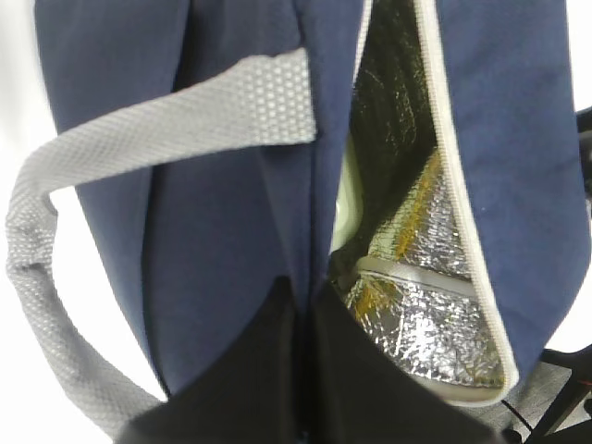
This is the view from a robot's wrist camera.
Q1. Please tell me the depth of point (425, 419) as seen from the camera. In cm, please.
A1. roughly 6.0 centimeters

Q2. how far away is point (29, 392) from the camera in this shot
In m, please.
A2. roughly 0.237 meters

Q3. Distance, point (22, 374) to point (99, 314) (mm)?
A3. roughly 54 millimeters

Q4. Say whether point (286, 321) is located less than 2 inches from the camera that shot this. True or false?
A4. false

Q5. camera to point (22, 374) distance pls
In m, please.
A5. roughly 0.234 meters

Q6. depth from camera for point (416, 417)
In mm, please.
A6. roughly 61 millimeters

